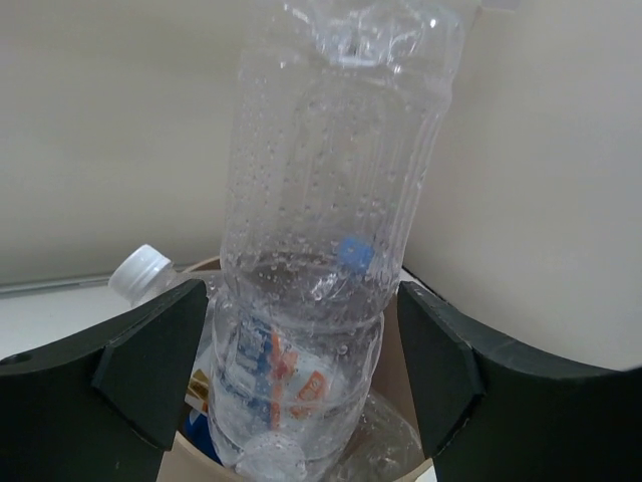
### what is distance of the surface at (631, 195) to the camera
The depth is 23.1 in.

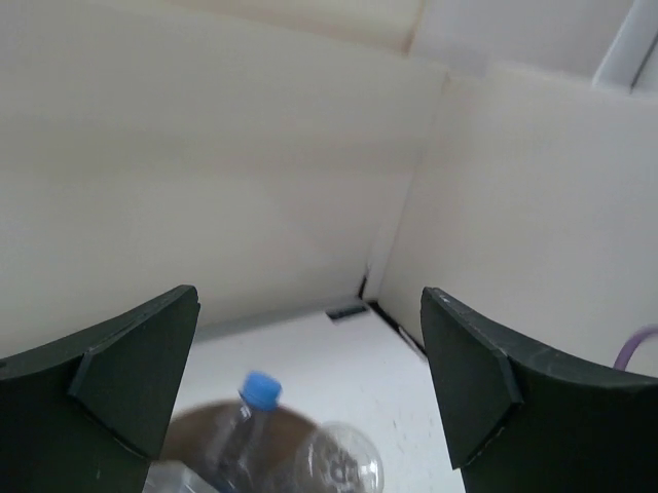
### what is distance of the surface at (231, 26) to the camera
The depth is 20.9 in.

